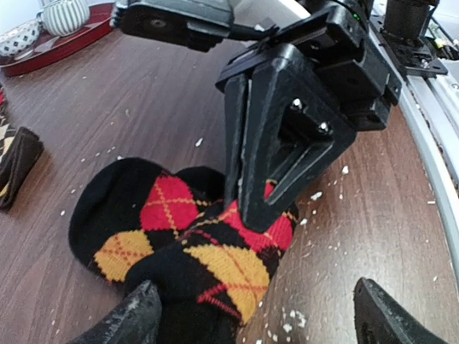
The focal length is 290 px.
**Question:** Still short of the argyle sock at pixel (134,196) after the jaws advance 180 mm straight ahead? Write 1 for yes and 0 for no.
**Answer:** 0

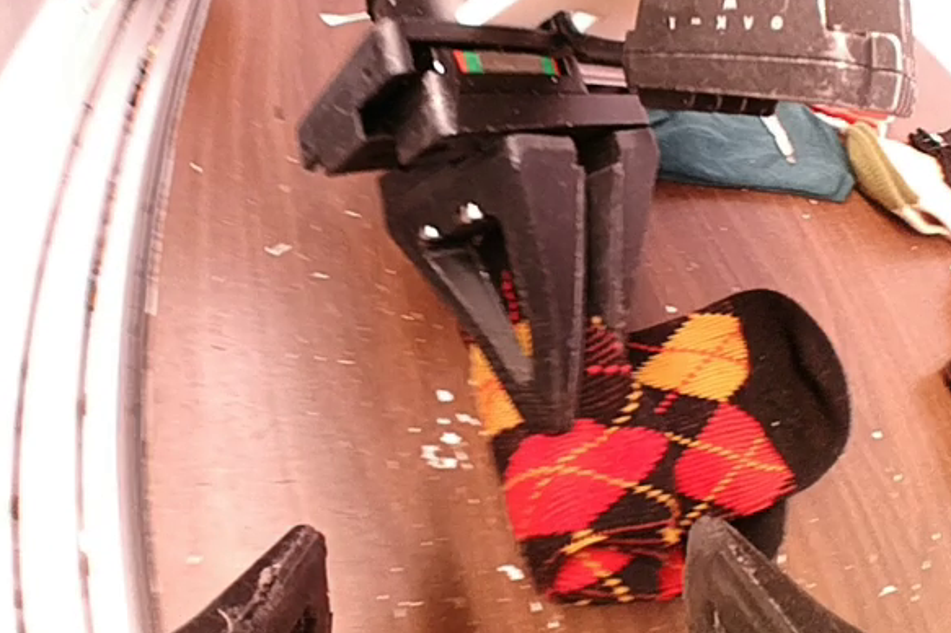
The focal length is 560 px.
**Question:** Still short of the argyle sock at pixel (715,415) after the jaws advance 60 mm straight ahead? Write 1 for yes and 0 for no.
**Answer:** 1

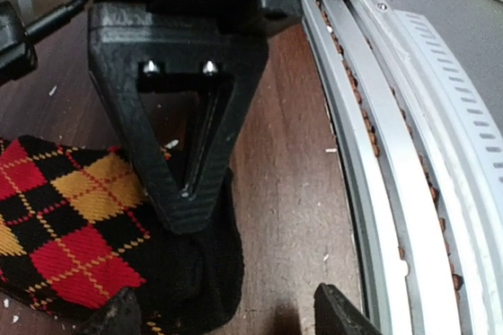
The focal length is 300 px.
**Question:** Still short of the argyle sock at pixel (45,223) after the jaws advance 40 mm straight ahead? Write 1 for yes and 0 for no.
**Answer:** 0

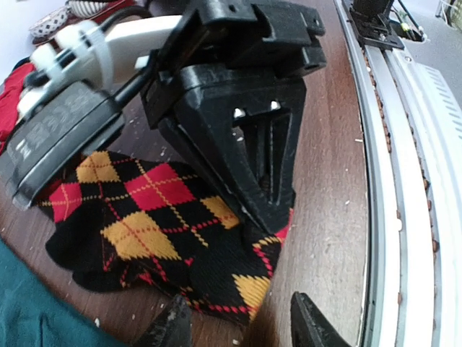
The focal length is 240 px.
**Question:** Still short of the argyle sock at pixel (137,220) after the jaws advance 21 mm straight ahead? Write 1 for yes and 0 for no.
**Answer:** 1

